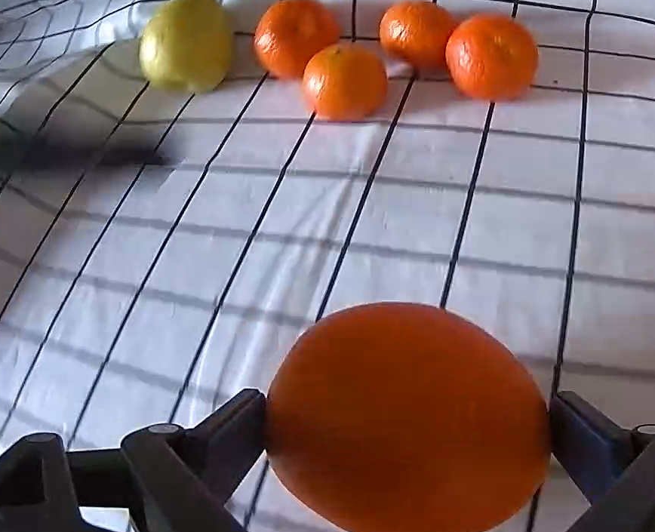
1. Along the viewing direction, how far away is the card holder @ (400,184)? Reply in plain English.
I can't see the card holder here.
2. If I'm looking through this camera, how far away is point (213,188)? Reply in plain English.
Looking through the camera, point (213,188) is about 28.7 cm away.
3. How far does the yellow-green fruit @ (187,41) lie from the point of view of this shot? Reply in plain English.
The photo places the yellow-green fruit @ (187,41) at a depth of 30.5 cm.
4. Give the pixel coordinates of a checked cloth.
(475,210)
